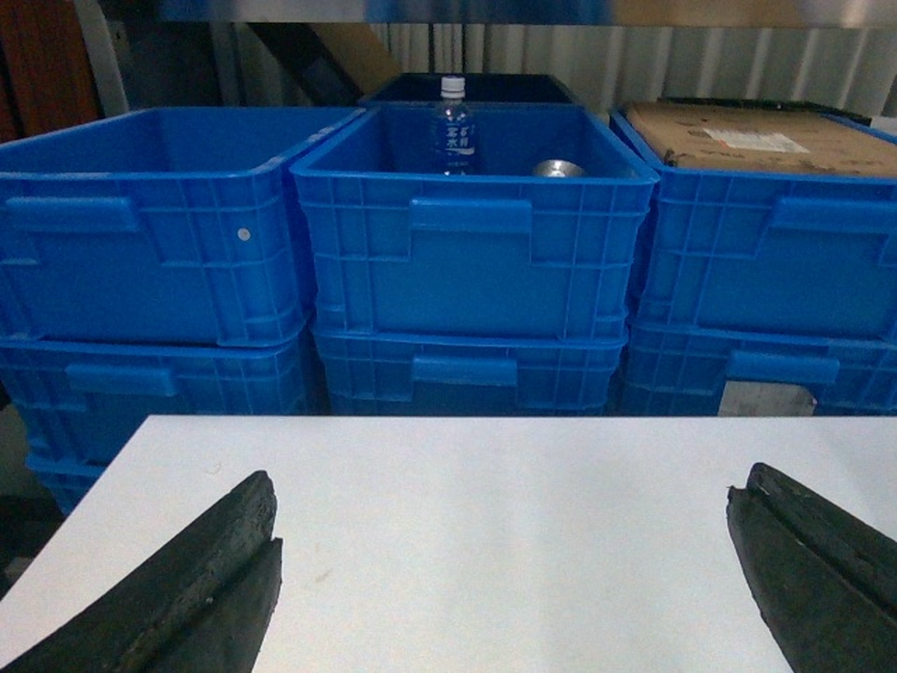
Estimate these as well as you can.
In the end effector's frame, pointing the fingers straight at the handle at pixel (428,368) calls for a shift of 4cm left and 22cm down.
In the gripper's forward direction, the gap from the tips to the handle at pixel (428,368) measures 39cm.
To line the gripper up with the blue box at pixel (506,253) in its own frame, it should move 3cm right and 11cm down.
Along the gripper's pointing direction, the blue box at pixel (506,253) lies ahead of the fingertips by 40cm.
